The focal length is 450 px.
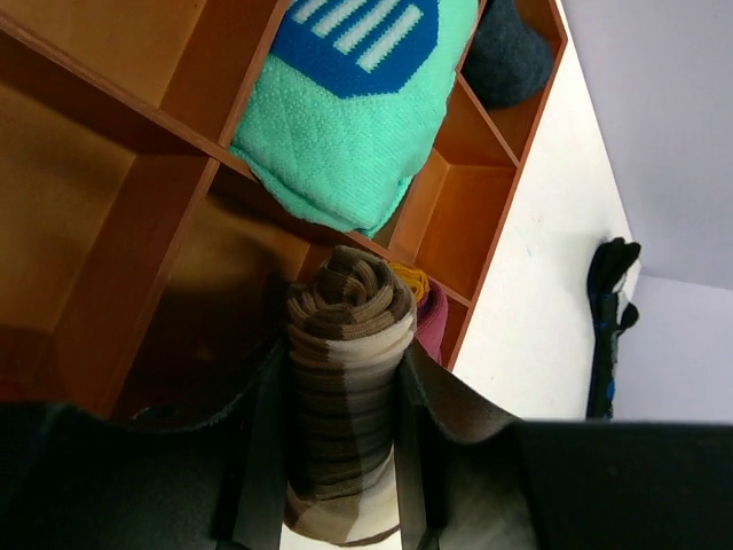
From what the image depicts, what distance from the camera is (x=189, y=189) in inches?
4.66

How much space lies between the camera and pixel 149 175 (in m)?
0.135

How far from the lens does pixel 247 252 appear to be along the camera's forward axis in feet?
0.608

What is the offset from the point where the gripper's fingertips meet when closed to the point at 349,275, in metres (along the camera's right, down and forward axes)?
(0.002, -0.018, -0.022)

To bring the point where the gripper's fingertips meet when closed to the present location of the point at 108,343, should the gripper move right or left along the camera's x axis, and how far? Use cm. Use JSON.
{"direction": "left", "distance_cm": 6.2}

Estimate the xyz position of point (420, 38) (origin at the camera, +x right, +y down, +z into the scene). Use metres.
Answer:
(0.016, -0.069, 0.128)

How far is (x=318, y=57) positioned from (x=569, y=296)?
49.0cm

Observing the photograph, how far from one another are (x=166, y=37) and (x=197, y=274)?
0.267ft

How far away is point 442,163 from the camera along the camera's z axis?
0.276 metres

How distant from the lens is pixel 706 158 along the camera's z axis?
0.475 meters

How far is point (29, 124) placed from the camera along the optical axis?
0.123 metres

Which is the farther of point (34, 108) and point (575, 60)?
point (575, 60)

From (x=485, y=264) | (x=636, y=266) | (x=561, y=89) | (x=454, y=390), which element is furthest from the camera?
(x=636, y=266)

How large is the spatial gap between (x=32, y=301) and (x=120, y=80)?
7.2 centimetres

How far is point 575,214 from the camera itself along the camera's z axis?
1.597 ft

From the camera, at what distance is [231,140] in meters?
0.125

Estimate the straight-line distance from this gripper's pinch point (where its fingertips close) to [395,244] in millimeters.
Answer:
118

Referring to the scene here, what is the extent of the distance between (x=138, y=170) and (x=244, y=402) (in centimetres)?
9.7

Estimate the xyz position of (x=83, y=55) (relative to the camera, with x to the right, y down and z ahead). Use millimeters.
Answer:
(-82, -65, 129)

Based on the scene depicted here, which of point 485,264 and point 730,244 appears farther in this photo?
point 730,244

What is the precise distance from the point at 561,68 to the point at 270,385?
0.396 m

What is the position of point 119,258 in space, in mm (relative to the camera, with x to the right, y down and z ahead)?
(-71, -6, 129)

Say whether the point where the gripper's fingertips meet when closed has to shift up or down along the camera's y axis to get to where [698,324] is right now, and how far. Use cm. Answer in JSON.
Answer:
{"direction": "down", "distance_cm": 6.5}

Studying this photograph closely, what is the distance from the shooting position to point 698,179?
51.2 centimetres

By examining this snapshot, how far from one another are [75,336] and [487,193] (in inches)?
8.41

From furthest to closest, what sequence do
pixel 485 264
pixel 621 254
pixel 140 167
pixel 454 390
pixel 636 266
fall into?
pixel 636 266, pixel 621 254, pixel 485 264, pixel 140 167, pixel 454 390
